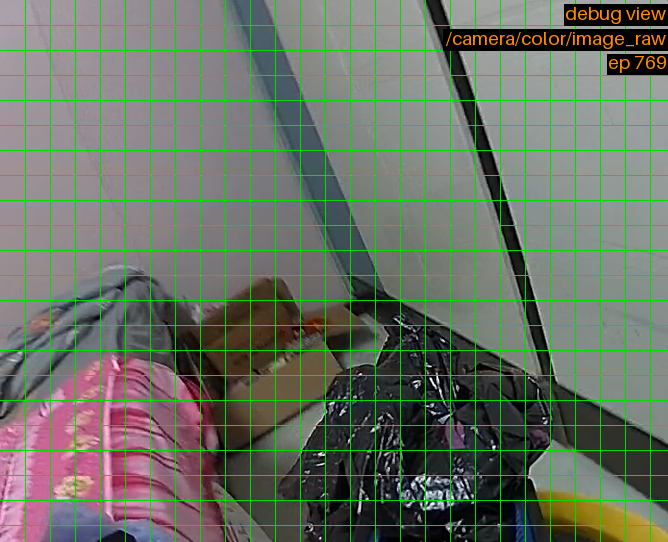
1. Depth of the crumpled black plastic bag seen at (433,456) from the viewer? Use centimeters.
10.9
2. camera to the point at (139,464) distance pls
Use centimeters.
55.3
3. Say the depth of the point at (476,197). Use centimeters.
84.6
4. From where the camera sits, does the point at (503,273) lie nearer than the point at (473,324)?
Yes.
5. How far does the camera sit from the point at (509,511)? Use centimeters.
10.0
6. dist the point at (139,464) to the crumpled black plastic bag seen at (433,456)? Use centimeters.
53.8
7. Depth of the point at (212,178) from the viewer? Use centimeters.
175.8
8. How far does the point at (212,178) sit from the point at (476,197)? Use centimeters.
113.7
